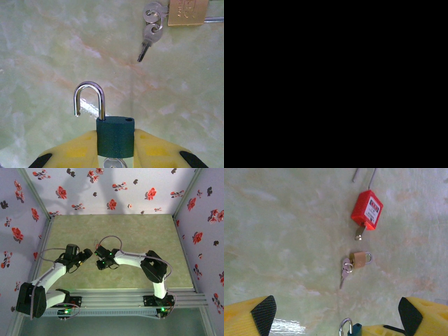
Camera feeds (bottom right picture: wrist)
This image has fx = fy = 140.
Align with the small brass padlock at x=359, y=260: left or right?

right

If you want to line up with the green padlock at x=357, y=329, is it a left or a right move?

right

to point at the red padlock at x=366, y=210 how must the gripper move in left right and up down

right 1.6 inches, up 1.2 inches

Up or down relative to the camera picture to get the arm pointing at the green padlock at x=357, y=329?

down

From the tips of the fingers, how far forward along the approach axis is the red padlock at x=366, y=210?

5.1 inches

